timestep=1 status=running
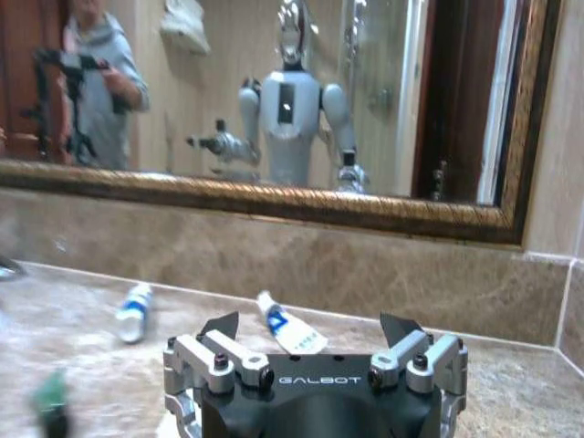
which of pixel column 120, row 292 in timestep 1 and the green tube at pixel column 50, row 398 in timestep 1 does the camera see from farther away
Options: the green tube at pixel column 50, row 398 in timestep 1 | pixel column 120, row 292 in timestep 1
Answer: pixel column 120, row 292 in timestep 1
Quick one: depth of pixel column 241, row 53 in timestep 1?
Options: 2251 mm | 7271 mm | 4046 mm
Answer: 2251 mm
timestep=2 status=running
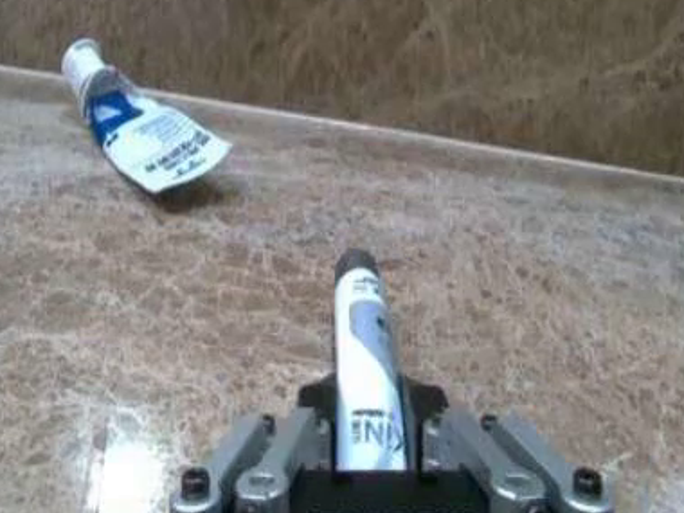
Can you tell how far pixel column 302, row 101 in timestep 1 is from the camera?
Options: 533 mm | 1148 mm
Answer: 1148 mm
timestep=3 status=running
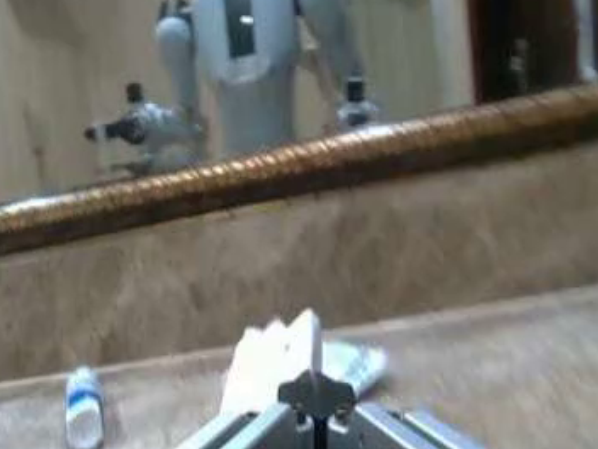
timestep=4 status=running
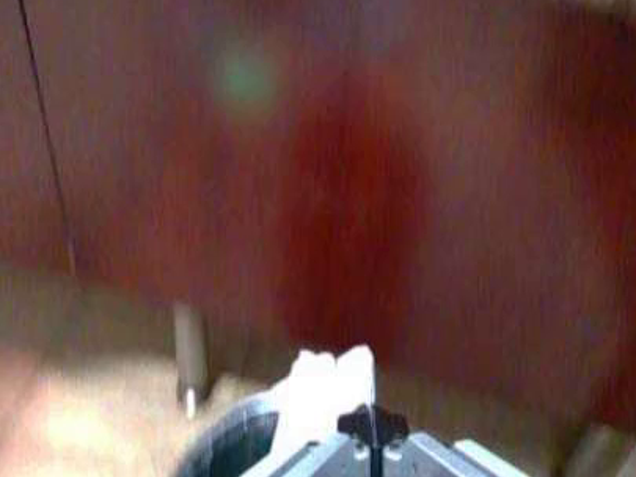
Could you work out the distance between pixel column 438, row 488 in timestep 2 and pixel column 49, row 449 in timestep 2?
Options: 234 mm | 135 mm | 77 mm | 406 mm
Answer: 135 mm
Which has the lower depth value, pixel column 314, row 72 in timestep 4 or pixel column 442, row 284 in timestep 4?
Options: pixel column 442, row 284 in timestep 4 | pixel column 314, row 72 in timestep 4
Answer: pixel column 314, row 72 in timestep 4
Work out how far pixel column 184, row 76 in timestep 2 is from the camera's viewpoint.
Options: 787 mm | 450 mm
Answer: 450 mm
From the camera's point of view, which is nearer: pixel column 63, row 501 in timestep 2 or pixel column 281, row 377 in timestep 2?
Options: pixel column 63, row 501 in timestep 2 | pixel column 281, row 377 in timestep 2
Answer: pixel column 63, row 501 in timestep 2
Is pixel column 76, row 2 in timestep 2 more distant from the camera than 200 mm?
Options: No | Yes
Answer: Yes
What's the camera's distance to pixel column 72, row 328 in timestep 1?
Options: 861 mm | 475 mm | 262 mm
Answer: 475 mm
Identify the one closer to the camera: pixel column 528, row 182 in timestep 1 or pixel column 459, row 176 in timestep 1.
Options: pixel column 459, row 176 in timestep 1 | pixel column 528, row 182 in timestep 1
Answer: pixel column 528, row 182 in timestep 1
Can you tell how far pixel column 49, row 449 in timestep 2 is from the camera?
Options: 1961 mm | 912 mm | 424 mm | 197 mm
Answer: 197 mm
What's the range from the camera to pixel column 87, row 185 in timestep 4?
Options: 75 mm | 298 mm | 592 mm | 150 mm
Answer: 592 mm
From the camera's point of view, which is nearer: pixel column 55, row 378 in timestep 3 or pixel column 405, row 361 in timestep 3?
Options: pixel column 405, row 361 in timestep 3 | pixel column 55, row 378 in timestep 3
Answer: pixel column 405, row 361 in timestep 3
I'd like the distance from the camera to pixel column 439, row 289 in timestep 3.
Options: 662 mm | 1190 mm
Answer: 662 mm
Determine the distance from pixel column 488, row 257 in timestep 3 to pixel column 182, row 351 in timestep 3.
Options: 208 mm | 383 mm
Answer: 383 mm
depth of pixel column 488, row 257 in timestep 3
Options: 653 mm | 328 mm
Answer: 653 mm
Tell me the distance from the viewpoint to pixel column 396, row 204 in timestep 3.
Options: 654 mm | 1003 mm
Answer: 654 mm
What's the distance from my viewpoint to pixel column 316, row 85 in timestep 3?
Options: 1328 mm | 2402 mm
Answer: 1328 mm
